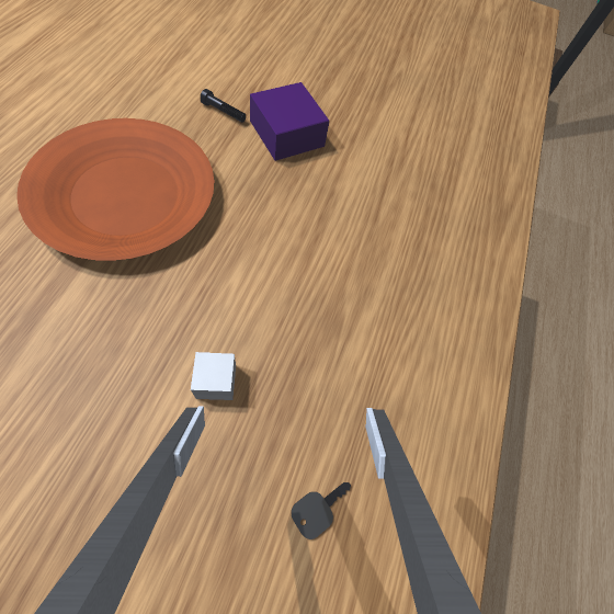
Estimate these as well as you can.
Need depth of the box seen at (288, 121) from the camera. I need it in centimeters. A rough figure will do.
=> Around 39 cm.
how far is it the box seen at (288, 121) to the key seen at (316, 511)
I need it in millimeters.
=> The distance is about 343 mm.
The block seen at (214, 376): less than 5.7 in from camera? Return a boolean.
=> false
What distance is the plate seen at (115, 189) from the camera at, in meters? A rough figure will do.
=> The plate seen at (115, 189) sits about 0.36 m away.
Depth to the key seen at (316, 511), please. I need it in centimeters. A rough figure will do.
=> Roughly 27 cm.
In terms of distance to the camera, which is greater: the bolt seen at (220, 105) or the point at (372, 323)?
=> The farther one is the bolt seen at (220, 105).
